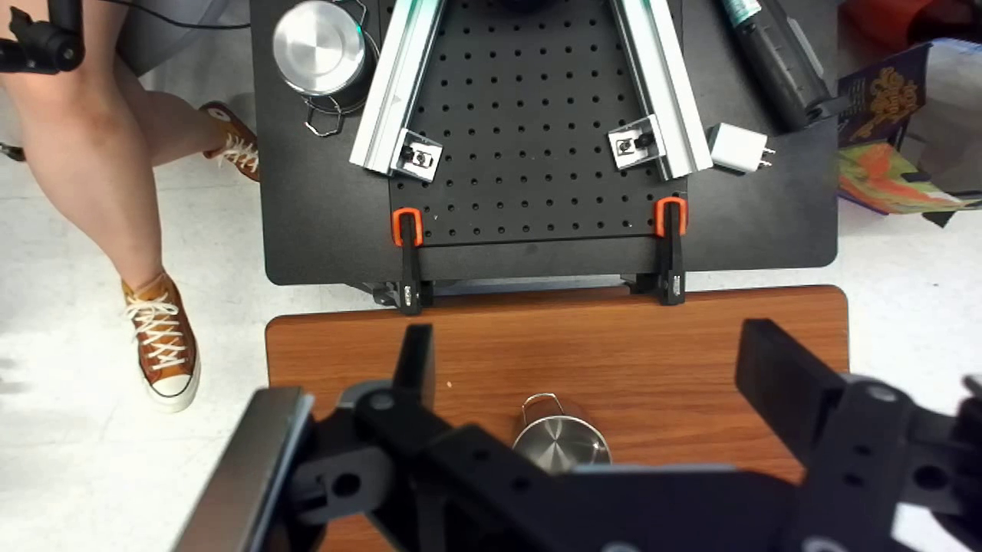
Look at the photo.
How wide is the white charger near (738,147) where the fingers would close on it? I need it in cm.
5.5
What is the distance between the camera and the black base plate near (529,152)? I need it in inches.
22.8
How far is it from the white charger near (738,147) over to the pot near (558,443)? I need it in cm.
34.9
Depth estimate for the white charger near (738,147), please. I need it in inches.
22.2
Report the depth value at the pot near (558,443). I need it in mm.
573
